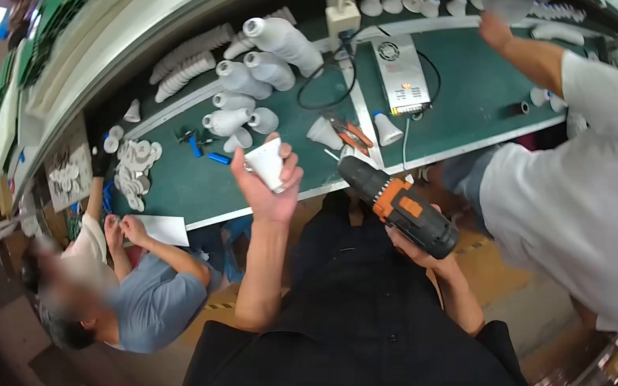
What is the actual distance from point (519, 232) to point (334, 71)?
0.665 meters

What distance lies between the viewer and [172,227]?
773 mm

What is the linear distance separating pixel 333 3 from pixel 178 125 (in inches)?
24.37

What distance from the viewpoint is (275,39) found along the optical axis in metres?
0.344

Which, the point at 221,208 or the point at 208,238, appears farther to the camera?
the point at 208,238

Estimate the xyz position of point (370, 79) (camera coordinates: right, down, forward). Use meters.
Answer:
(0.171, -0.316, 0.614)

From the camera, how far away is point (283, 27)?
1.137 feet

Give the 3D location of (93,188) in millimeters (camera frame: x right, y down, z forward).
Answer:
(-870, -9, 699)

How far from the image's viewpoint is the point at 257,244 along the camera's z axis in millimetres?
382

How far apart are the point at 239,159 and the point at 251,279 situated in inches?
7.88

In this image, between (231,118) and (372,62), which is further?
(372,62)

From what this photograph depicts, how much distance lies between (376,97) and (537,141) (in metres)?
0.937

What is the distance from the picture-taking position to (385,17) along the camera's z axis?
0.584 m

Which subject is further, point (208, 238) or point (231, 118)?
point (208, 238)

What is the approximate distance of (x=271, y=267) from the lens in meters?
0.390

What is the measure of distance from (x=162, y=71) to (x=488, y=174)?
1.090 metres

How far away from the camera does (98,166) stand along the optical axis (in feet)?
2.309

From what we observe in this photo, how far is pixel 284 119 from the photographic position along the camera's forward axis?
0.677m

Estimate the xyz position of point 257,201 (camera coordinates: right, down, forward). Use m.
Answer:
(-0.078, 0.013, 0.363)

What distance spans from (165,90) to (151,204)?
0.422 metres

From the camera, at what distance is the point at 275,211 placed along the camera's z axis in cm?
37.4

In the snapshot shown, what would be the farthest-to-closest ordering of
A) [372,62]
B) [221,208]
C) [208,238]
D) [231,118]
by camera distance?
[208,238], [221,208], [372,62], [231,118]

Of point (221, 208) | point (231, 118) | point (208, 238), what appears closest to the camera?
point (231, 118)
